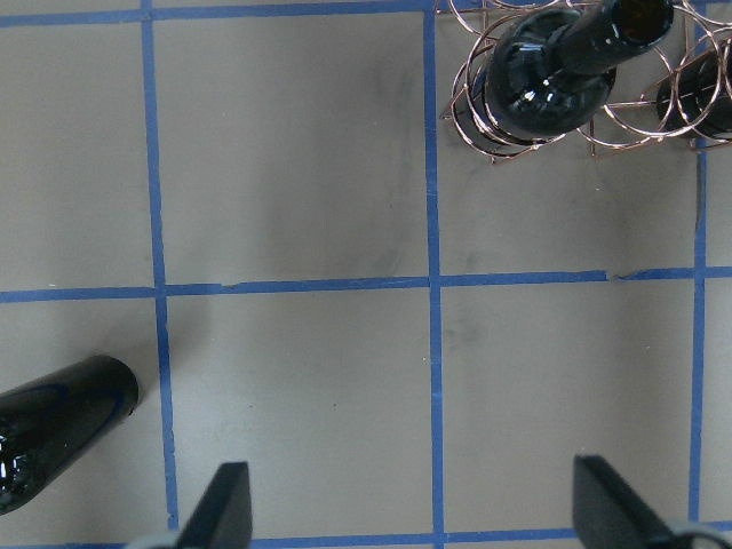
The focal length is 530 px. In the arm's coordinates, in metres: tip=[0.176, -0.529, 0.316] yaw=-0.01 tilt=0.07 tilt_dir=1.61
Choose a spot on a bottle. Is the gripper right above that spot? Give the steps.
Bottle: pixel (54, 416)
Going straight down, the gripper lands at: (385, 333)
Gap right in the image ≈ -0.226 m
Gap up in the image ≈ -0.036 m
Image right, in the arm's axes = (cos(yaw), sin(yaw)) = (cos(-0.01), sin(-0.01)) = (1.000, -0.010)
Image up, in the arm's axes = (-sin(yaw), cos(yaw)) = (0.010, 1.000)
Move = gap right × image right + gap up × image up = -0.226 × (1.000, -0.010) + (-0.036) × (0.010, 1.000) = (-0.226, -0.034) m
New position = tip + move = (0.176, -0.529) + (-0.226, -0.034) = (-0.050, -0.563) m
Length of the move = √((-0.226)² + (-0.034)²) = 0.229 m
Lined up (within 0.02 m)? 0.229 ≥ 0.02, so no
